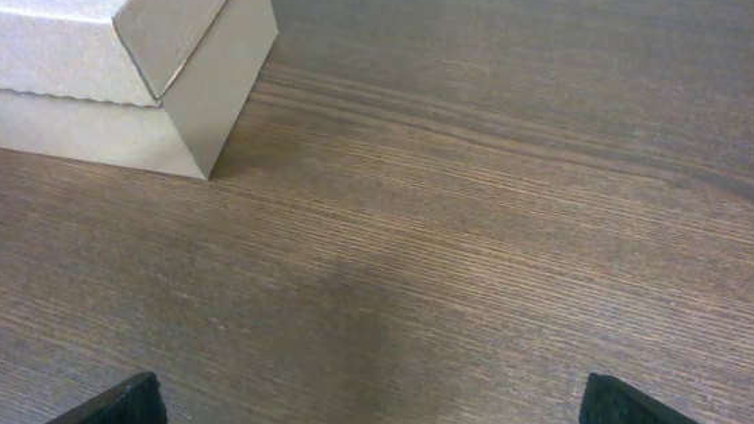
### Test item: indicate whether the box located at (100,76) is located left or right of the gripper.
Left

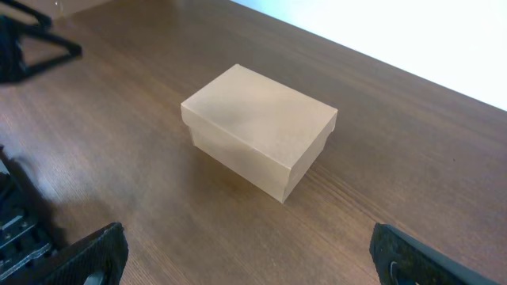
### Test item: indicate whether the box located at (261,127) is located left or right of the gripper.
Right

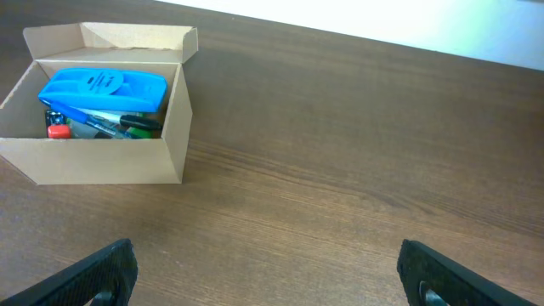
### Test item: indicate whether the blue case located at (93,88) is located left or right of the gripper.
Left

